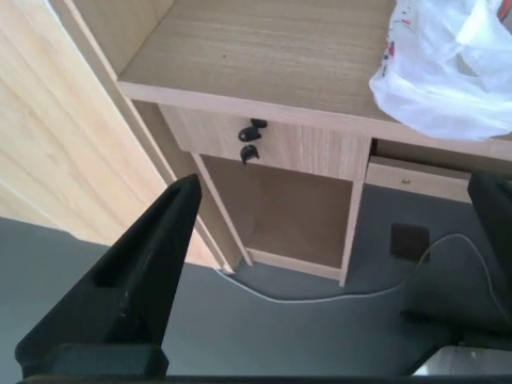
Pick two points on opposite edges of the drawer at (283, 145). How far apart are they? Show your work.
Actual size ≈ 28.5 cm
Endpoints: (169, 125), (363, 159)
Size in the image = sqrt((363 - 169)^2 + (159 - 125)^2) = 197 px
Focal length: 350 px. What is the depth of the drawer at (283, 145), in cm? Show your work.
Distance from the camera = focal length * actual size / size in the image = 350 * 28.5 / 197 = 50.6 cm
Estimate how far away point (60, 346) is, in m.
0.067
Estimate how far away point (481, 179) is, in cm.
12.0
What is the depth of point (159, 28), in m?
0.485
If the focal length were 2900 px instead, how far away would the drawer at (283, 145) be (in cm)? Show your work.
Distance from the camera = focal length * actual size / size in the image = 2900 * 28.5 / 197 = 419.5 cm
